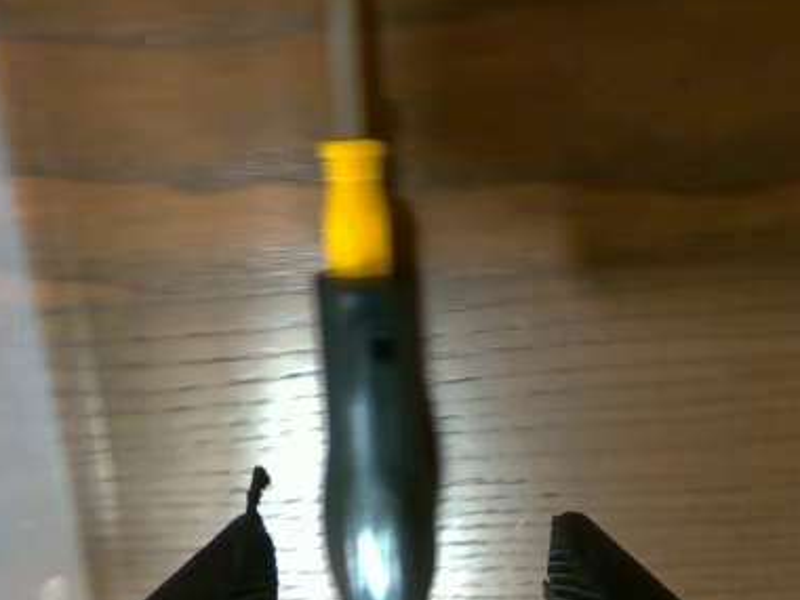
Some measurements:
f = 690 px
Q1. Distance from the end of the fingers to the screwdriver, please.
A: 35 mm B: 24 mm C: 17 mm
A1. A

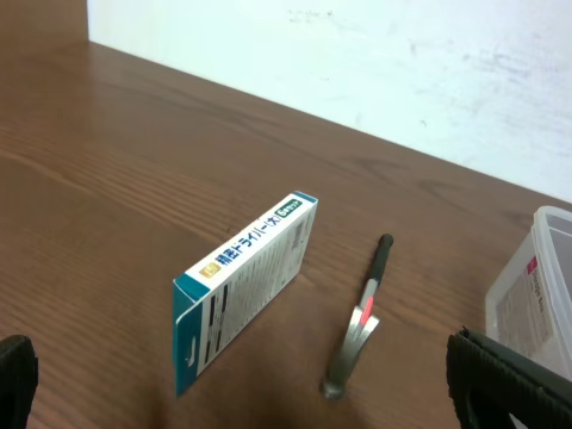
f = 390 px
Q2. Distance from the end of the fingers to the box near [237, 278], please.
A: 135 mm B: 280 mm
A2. A

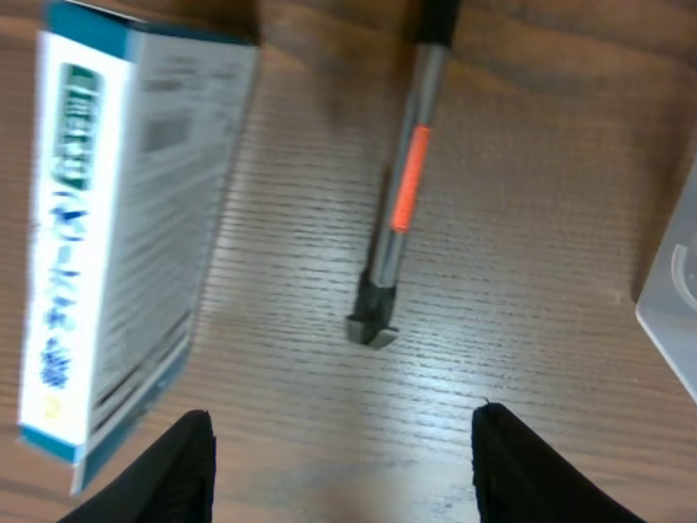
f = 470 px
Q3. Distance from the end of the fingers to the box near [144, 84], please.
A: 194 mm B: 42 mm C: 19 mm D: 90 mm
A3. D

